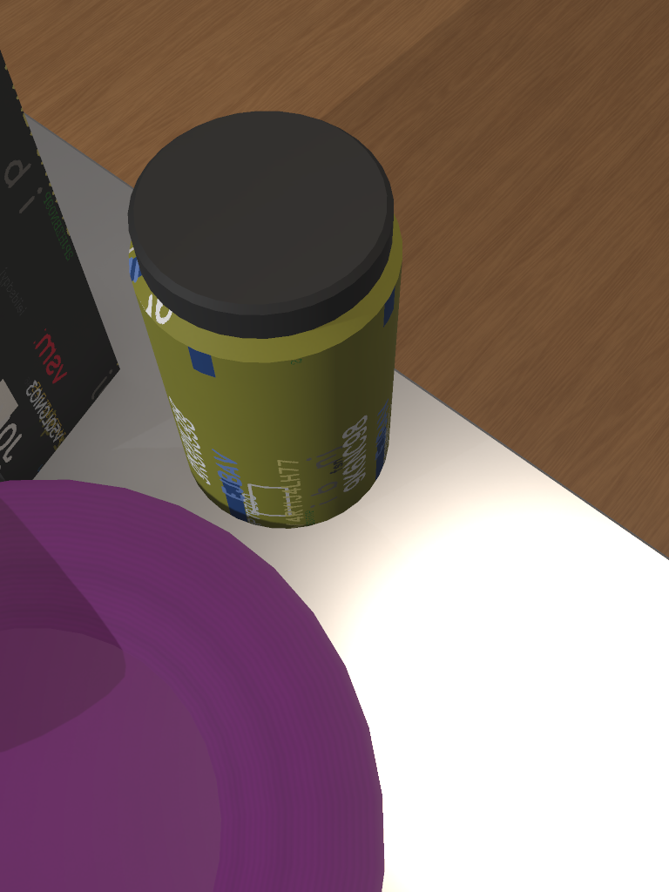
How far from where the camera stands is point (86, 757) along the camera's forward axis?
0.341m

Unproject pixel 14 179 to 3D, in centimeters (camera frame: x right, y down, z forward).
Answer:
(-9.9, -8.2, 30.5)

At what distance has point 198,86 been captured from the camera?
58.73 inches

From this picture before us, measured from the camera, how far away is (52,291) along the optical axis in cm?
35.0

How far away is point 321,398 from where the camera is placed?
0.300m

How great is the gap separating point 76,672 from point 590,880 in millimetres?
189

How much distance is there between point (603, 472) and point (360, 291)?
955 millimetres

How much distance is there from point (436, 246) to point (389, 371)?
1.046 m

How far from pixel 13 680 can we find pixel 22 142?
185 millimetres

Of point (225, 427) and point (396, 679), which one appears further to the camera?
point (396, 679)

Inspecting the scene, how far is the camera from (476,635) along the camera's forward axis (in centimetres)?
36.3

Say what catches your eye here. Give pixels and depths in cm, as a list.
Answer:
- jar (272,310): 26.2 cm

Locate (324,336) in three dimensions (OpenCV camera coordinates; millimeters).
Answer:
(-3, -31, 278)

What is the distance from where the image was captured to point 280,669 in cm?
34.4

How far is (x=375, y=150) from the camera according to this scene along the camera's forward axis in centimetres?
142.5

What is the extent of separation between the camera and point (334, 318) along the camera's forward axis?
27.4 cm

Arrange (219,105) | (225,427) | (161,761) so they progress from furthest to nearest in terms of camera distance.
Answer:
(219,105)
(161,761)
(225,427)

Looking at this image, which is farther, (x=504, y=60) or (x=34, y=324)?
(x=504, y=60)
